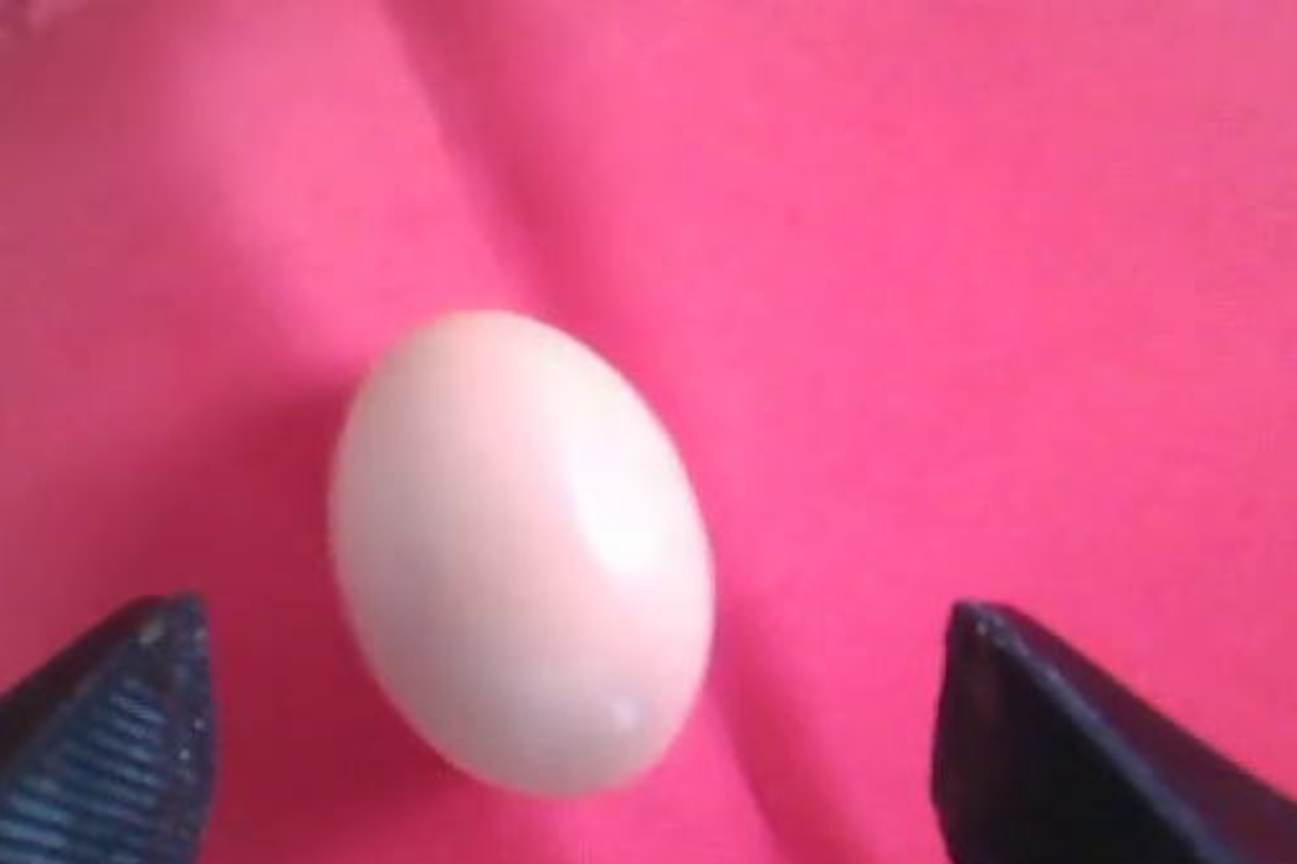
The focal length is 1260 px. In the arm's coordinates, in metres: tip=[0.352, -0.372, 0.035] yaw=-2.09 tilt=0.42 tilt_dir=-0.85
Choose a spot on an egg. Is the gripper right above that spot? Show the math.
Egg: at (519, 544)
Going straight down, the gripper lands at: (572, 662)
Error right in the picture: about -0.005 m
Error up in the picture: about 0.012 m
Picture right, in the arm's axes = (cos(yaw), sin(yaw)) = (cos(-2.09), sin(-2.09)) = (-0.496, -0.868)
Picture up, in the arm's axes = (-sin(yaw), cos(yaw)) = (0.868, -0.496)
Move = error right * picture right + error up * picture up = -0.005 * (-0.496, -0.868) + 0.012 * (0.868, -0.496) = (0.013, -0.002) m
Goal = tip + move = (0.352, -0.372) + (0.013, -0.002) = (0.365, -0.374) m
Length of the move = sqrt(0.013^2 + (-0.002)^2) = 0.013 m
Lined up (within 0.02 m)? 0.013 < 0.02, so yes
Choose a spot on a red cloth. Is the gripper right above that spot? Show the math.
Red cloth: at (947, 134)
Going straight down, the gripper lands at: (572, 662)
Error right in the picture: about 0.060 m
Error up in the picture: about 0.066 m
Picture right, in the arm's axes = (cos(yaw), sin(yaw)) = (cos(-2.09), sin(-2.09)) = (-0.496, -0.868)
Picture up, in the arm's axes = (-sin(yaw), cos(yaw)) = (0.868, -0.496)
Move = error right * picture right + error up * picture up = 0.060 * (-0.496, -0.868) + 0.066 * (0.868, -0.496) = (0.028, -0.085) m
Goal = tip + move = (0.352, -0.372) + (0.028, -0.085) = (0.380, -0.457) m
Length of the move = sqrt(0.028^2 + (-0.085)^2) = 0.089 m
Lined up (within 0.02 m)? 0.089 >= 0.02, so no
